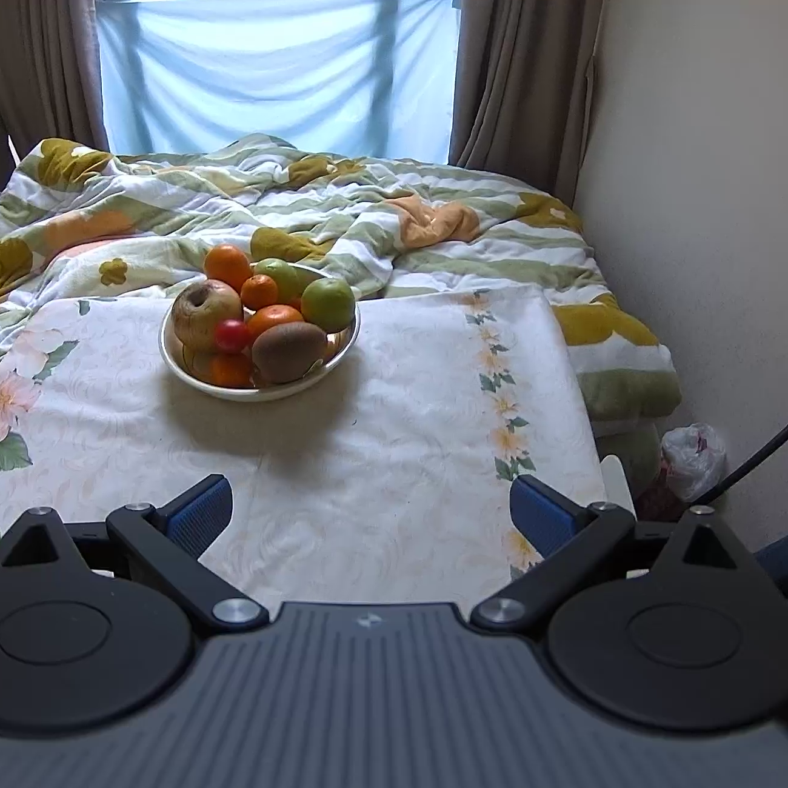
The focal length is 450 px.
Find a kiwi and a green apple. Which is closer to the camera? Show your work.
Kiwi: pixel (285, 351), depth ≈ 35.2 cm
Green apple: pixel (325, 299), depth ≈ 40.3 cm
Depths: 35.2 < 40.3
Answer: kiwi
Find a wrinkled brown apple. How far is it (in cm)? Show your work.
Pixel: (208, 302)
Edges: (181, 342), (229, 284)
Span in pixels = √((229 - 181)² + (342 - 284)²) = 75 px
Actual span ≈ 6.9 cm
Distance from the camera = focal length · actual span / span in pixels = 450 · 6.9 / 75 = 41.4 cm
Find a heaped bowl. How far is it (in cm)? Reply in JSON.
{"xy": [171, 348], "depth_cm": 39.7}
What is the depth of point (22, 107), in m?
1.055
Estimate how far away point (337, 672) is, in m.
0.046
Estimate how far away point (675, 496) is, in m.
0.667
